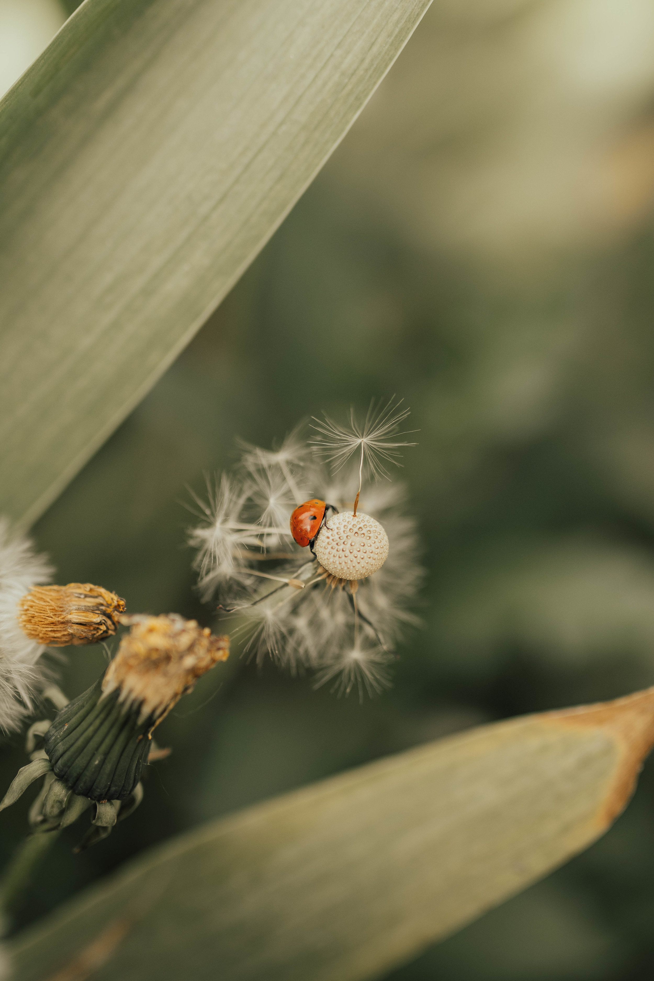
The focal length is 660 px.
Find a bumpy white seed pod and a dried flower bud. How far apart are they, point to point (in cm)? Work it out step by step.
Bumpy white seed pod: at (351, 545), depth ≈ 8.6 cm
Dried flower bud: at (128, 705), depth ≈ 7.5 cm
Offset in the image plane ≈ 3.1 cm
Depth offset = 8.6 - 7.5 = 1.1 cm
Total distance = sqrt(offset in the image plane^2 + depth offset^2) = sqrt(3.1^2 + 1.1^2) = 3.3 cm
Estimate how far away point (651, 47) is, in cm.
12.2
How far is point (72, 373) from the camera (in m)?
0.086
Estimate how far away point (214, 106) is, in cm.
8.0
